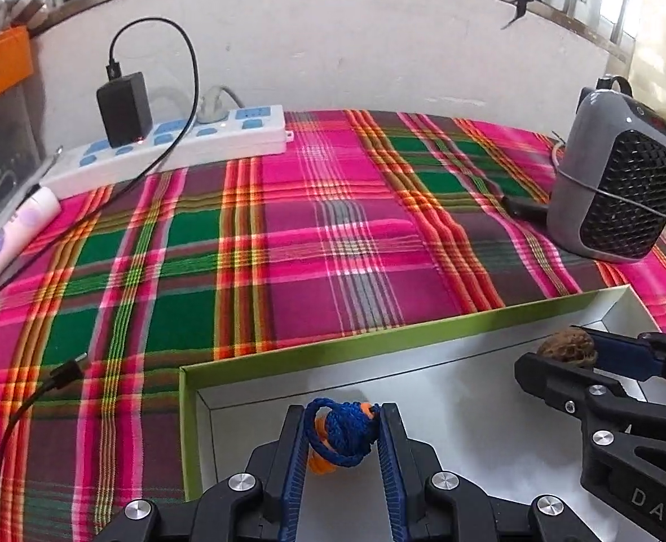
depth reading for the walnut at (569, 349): 4.9 in
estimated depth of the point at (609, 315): 6.6 in
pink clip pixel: Pink clip not visible
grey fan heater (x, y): (620, 180)
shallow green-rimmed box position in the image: (321, 349)
